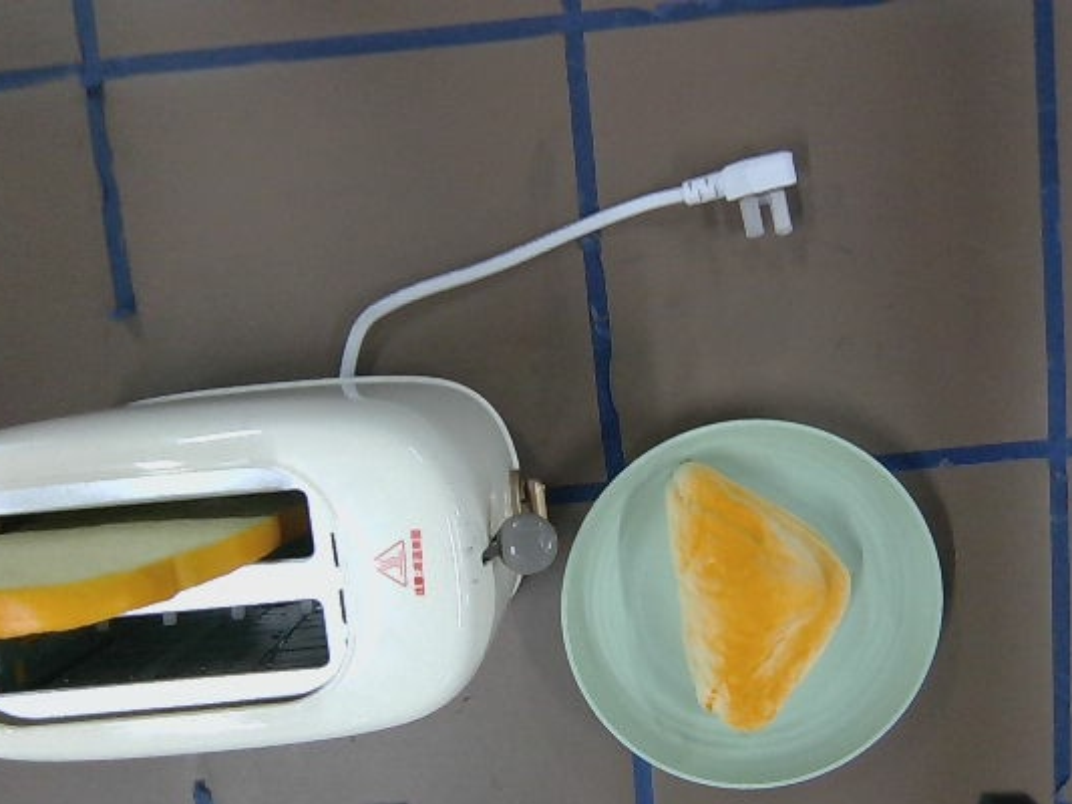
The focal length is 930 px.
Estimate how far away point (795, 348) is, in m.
0.490
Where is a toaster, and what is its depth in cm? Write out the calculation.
Pixel: (344, 634)
Edge pixels: (240, 389), (272, 745)
Size in pixels = sqrt((272 - 240)^2 + (745 - 389)^2) = 357 px
Physical size ≈ 13.6 cm
Distance from the camera = focal length * physical size / size in pixels = 930 * 13.6 / 357 = 35.4 cm
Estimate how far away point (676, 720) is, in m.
0.510
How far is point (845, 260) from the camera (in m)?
0.484
